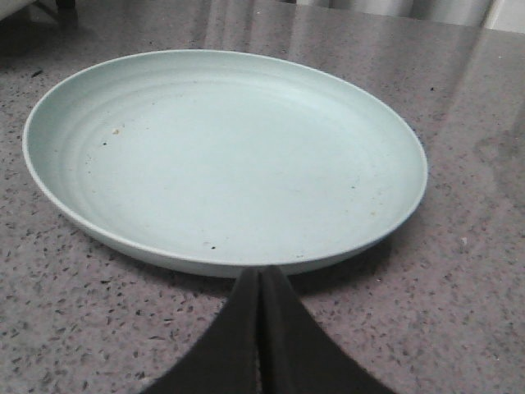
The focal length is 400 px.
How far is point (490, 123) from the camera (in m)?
0.313
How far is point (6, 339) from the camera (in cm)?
13.5
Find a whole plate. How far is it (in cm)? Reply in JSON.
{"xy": [216, 163], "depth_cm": 22.6}
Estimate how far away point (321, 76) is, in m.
0.285
